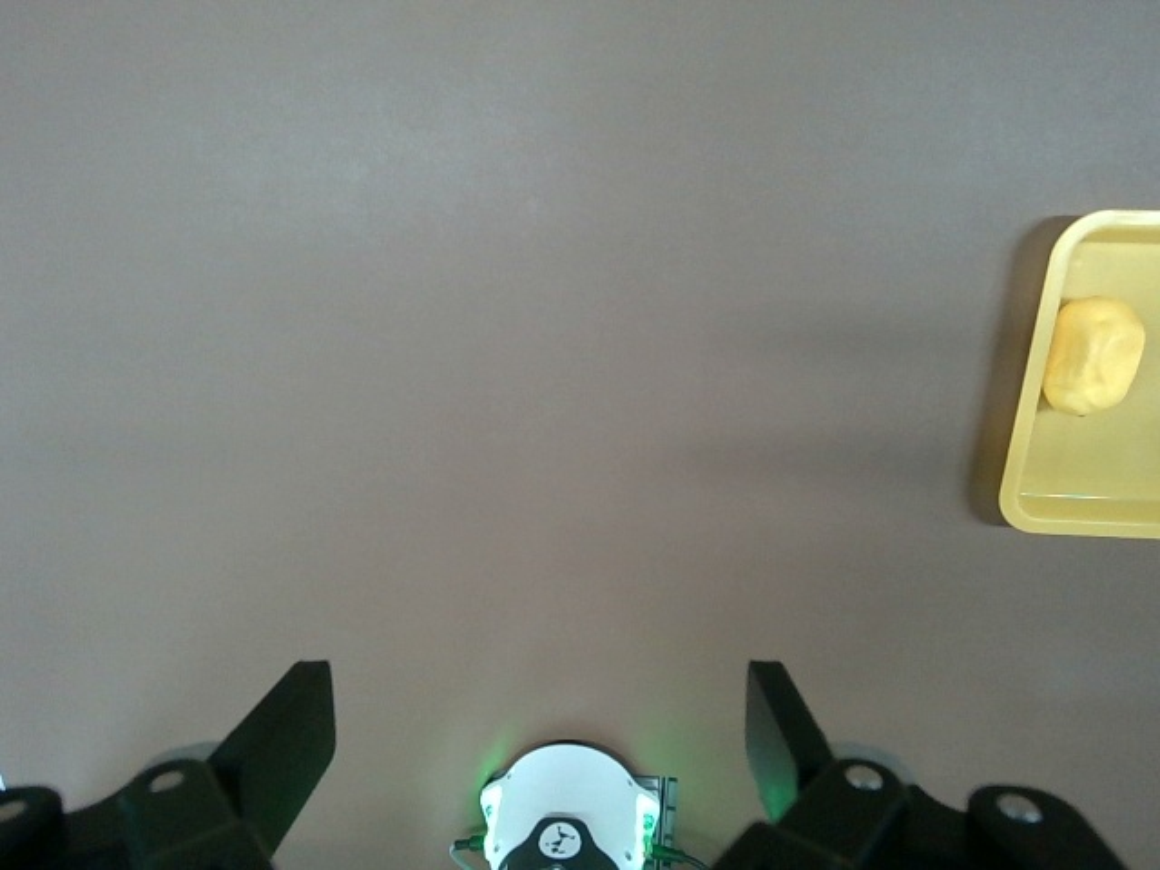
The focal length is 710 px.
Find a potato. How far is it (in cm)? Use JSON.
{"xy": [1095, 354], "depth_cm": 52.3}
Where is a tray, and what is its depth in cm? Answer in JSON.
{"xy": [1030, 510], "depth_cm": 59.8}
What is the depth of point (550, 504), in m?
0.641
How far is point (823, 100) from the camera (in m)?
0.529
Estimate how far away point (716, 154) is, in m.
0.546
